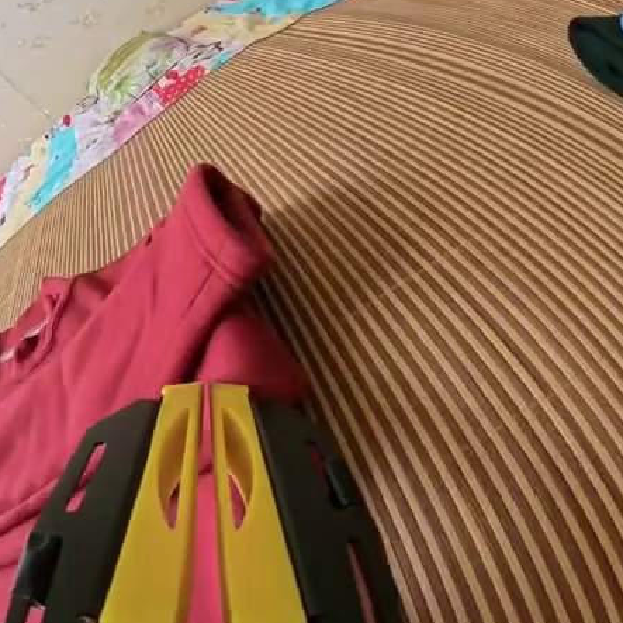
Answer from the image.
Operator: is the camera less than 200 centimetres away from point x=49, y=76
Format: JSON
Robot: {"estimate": true}
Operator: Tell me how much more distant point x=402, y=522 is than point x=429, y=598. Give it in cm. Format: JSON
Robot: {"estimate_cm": 2.3}
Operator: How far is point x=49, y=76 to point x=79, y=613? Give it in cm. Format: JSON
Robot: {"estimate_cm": 159.2}
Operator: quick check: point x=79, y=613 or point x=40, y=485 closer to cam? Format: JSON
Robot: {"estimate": "point x=79, y=613"}
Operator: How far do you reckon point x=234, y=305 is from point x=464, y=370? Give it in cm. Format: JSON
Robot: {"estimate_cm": 12.3}
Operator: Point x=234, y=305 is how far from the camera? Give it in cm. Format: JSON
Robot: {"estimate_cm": 21.2}
